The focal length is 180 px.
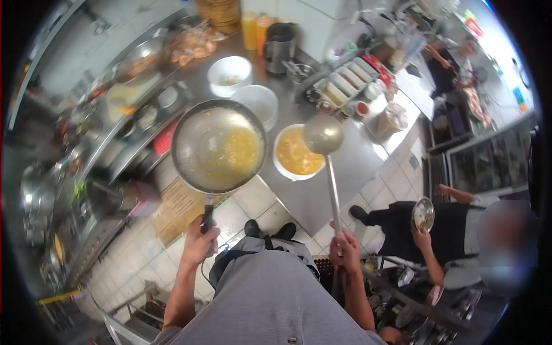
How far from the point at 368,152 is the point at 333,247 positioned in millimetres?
465

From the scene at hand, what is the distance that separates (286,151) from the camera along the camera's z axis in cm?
59.9

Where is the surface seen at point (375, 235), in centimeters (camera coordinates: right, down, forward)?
(103.4, 64.1, 147.6)

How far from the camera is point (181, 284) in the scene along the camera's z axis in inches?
12.78

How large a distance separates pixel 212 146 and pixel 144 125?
0.92 metres

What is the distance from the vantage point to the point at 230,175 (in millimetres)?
550

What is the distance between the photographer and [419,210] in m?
0.60

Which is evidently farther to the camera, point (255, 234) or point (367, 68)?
point (255, 234)

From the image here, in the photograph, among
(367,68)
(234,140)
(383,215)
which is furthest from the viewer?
(383,215)

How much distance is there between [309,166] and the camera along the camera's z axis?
0.59m

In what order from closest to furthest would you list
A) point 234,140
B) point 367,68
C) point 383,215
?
1. point 234,140
2. point 367,68
3. point 383,215

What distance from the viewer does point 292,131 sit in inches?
24.10

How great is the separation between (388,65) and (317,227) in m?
0.97

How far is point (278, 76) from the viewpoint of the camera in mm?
730

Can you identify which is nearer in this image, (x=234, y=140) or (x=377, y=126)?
(x=234, y=140)

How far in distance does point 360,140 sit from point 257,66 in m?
0.66

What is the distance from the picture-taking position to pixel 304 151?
0.60 meters

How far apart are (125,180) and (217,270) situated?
1.30 m

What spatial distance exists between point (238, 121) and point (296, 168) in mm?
252

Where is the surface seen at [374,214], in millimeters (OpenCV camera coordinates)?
(865, 360, 1289)

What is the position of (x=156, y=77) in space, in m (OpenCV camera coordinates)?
(-0.639, -0.519, 0.722)

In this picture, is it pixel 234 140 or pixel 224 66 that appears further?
pixel 224 66

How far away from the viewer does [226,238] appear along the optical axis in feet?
4.70
